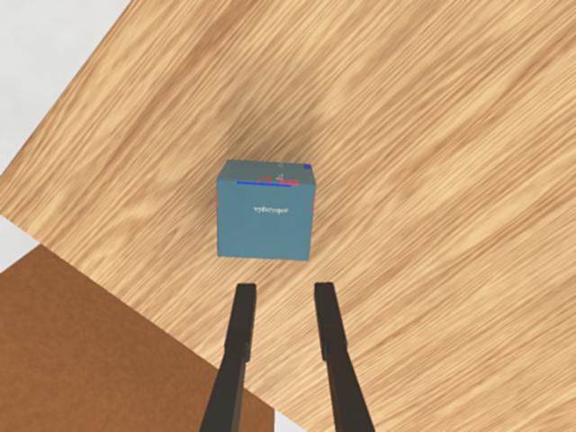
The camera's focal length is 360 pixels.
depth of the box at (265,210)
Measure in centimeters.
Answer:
23.3 centimeters
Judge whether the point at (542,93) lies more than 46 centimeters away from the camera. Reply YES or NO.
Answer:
NO
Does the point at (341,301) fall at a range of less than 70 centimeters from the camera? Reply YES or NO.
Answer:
YES
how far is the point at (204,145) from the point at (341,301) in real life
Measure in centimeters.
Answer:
17.8 centimeters
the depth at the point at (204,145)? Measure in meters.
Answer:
0.268 meters
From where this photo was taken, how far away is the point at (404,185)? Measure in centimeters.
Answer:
28.2 centimeters
